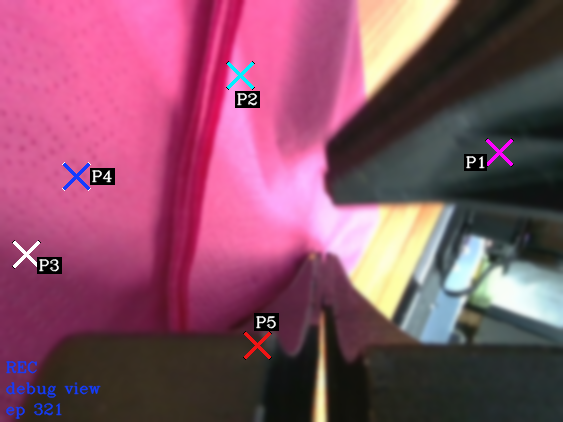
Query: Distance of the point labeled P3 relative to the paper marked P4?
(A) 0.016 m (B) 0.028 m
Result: A
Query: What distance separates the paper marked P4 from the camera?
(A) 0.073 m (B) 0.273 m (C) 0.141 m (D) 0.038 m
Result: A
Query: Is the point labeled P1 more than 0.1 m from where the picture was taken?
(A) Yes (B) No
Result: B
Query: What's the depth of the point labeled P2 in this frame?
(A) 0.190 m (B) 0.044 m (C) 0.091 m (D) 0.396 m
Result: C
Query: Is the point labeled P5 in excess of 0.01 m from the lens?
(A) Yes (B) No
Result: A
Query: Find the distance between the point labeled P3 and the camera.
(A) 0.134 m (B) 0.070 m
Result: B
